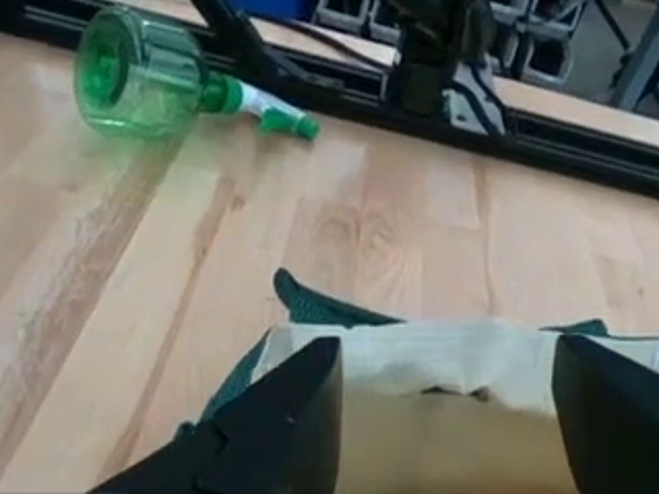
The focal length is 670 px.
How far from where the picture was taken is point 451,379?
221 millimetres

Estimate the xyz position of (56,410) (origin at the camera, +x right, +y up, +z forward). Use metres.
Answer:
(-0.127, -0.076, 0.323)

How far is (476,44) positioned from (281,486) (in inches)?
21.09

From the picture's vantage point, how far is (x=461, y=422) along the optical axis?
235 millimetres

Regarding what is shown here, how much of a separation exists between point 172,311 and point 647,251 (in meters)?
0.387

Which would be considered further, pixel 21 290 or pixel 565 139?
pixel 565 139

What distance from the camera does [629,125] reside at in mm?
723

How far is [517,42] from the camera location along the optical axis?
2209mm

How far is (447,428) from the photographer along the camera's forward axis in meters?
0.237

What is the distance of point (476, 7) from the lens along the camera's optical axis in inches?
20.72

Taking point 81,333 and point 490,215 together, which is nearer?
point 81,333

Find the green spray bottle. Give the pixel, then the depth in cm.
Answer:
(139, 75), 45.1 cm

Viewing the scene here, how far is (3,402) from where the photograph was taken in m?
0.321

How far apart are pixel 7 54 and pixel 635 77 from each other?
246.6 cm

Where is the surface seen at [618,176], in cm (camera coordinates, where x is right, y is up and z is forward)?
(27.0, 6.5, 60.4)

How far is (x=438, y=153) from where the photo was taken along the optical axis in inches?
23.11

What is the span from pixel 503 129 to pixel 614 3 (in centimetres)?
316.9

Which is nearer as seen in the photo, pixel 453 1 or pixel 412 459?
pixel 412 459
